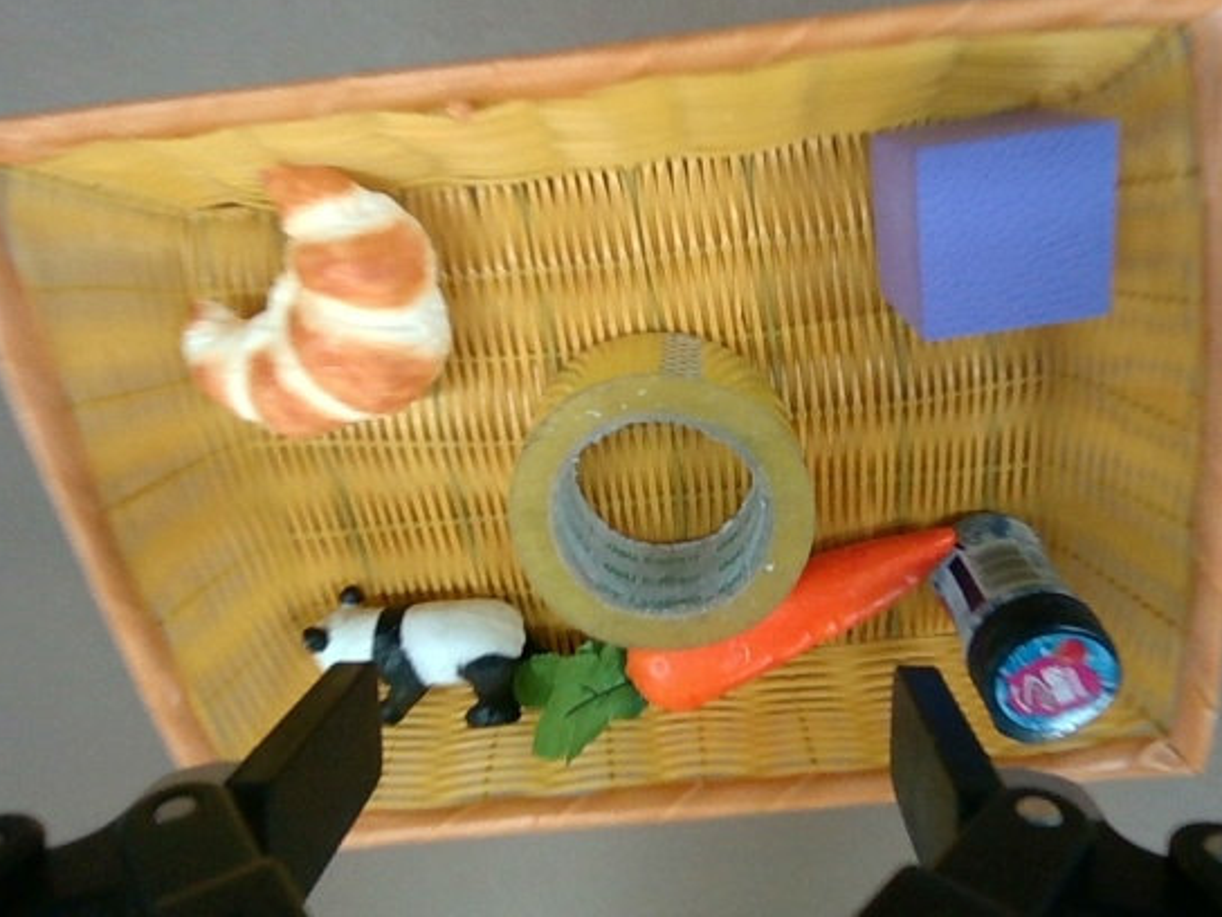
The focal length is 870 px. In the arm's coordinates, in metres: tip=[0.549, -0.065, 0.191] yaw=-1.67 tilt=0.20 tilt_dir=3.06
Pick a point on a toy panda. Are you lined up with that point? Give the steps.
Toy panda: pixel (425, 639)
Going straight down, the gripper lands at: (661, 401)
Error right in the image ≈ -0.097 m
Error up in the image ≈ -0.088 m
Image right, in the arm's axes = (cos(yaw), sin(yaw)) = (cos(-1.67), sin(-1.67)) = (-0.099, -0.995)
Image up, in the arm's axes = (-sin(yaw), cos(yaw)) = (0.995, -0.099)
Move = error right * image right + error up * image up = -0.097 * (-0.099, -0.995) + (-0.088) * (0.995, -0.099) = (-0.078, 0.105) m
Target = tip + move = (0.549, -0.065) + (-0.078, 0.105) = (0.471, 0.040) m
Distance to move = sqrt((-0.078)^2 + 0.105^2) = 0.131 m
Lined up (within 0.02 m)? 0.131 >= 0.02, so no
